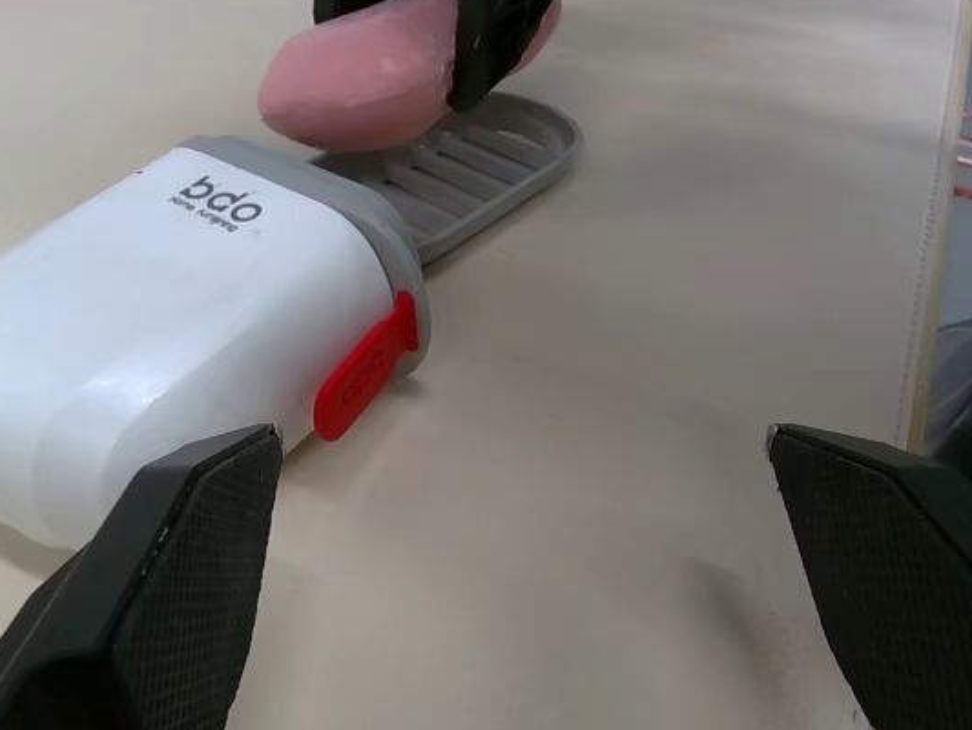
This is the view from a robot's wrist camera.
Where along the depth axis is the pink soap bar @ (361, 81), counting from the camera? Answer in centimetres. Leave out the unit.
17
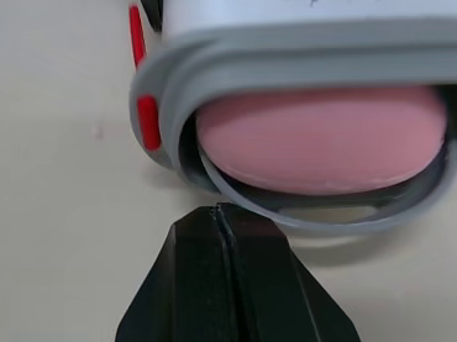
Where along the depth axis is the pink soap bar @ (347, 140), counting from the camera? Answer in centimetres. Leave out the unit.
9
